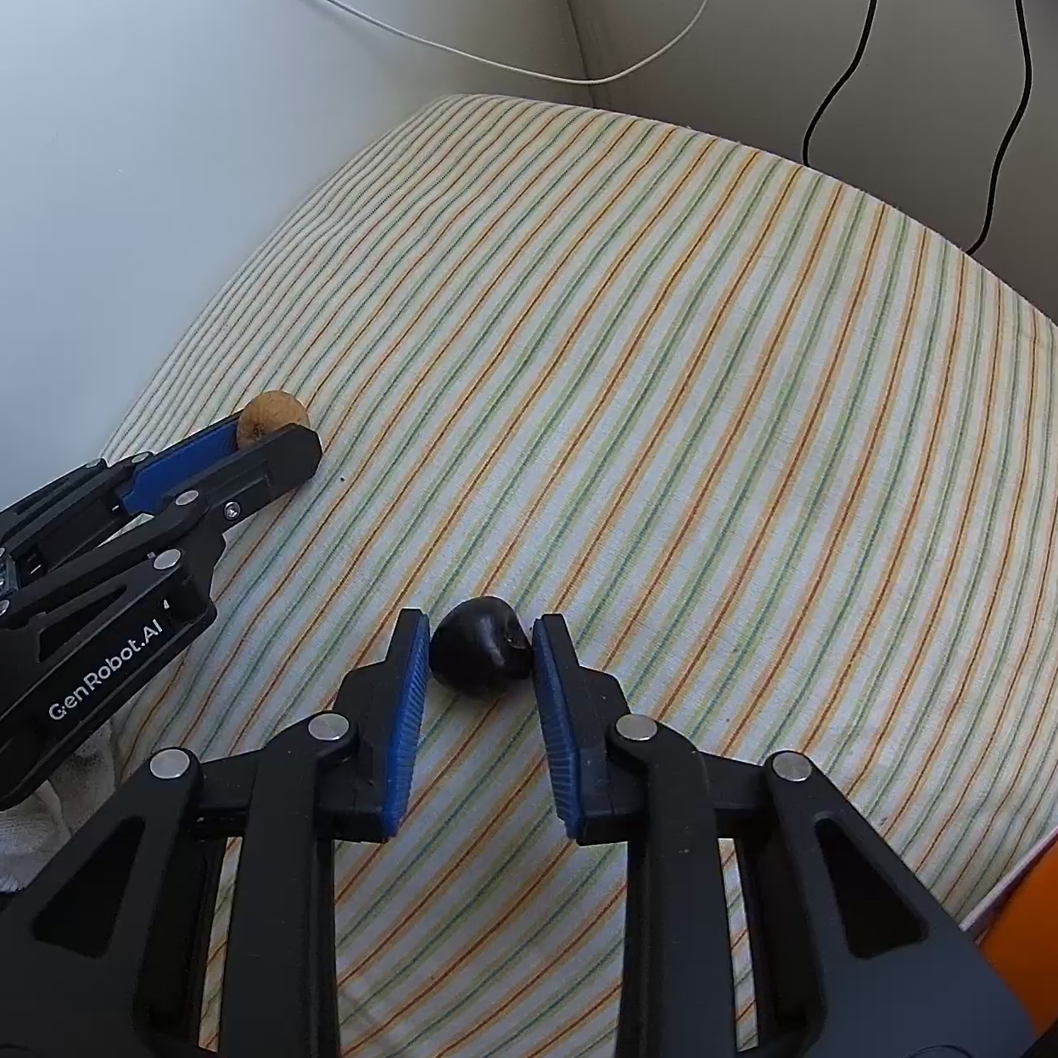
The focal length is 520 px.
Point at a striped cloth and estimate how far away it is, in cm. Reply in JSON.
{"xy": [652, 383], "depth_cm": 13.1}
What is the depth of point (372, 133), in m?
0.227
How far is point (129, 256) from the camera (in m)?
0.174
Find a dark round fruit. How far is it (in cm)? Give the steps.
Location: (478, 651)
Edge pixels: (455, 606), (499, 694)
Span in the image = √((499 − 455)² + (694 − 606)²) = 98 px
True span ≈ 2.2 cm
Depth = focal length × true span ÷ span in the image = 520 × 2.2 ÷ 98 = 11.7 cm
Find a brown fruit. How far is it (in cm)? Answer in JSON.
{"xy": [270, 410], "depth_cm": 14.9}
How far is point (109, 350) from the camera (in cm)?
19.0
